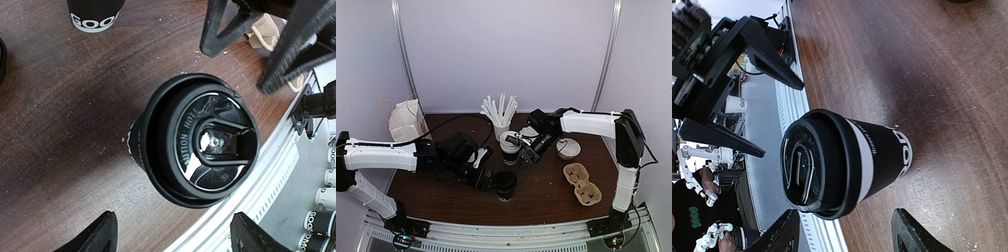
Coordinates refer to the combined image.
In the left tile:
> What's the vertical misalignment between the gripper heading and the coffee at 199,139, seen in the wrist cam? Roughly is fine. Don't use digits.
up: forty-two millimetres
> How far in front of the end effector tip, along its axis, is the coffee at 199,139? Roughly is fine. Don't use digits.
twenty-four millimetres
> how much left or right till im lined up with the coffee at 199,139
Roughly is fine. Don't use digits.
right: thirteen millimetres
